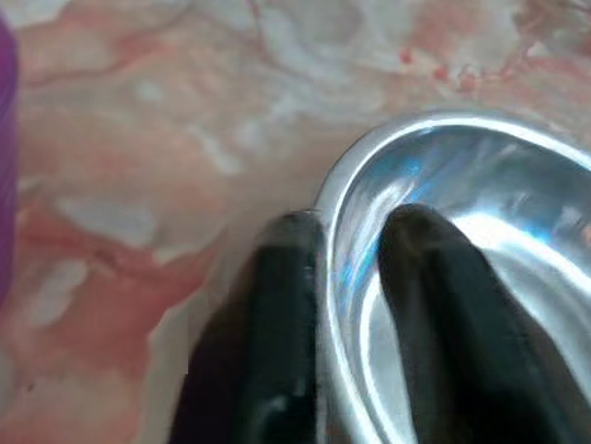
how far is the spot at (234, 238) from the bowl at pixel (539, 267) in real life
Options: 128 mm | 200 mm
128 mm
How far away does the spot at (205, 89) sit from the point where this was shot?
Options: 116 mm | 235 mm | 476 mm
235 mm
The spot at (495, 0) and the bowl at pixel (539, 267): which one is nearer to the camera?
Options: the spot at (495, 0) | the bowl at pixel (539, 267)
the bowl at pixel (539, 267)
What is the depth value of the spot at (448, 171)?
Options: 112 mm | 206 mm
206 mm
